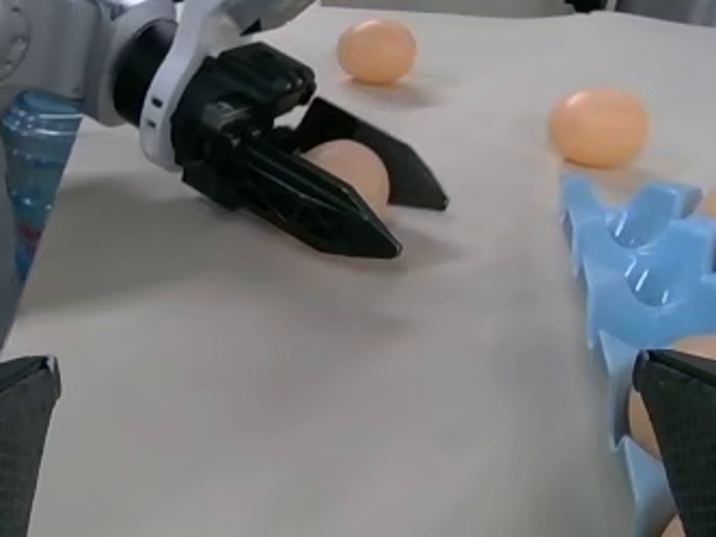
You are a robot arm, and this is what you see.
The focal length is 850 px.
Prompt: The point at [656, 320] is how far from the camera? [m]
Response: 0.28 meters

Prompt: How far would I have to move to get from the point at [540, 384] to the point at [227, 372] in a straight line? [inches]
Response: 4 inches

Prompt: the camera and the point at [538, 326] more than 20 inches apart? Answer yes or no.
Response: no

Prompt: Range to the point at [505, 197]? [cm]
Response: 42 centimeters

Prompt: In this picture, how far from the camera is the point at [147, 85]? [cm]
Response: 36 centimeters

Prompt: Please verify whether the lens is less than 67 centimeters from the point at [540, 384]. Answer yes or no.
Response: yes

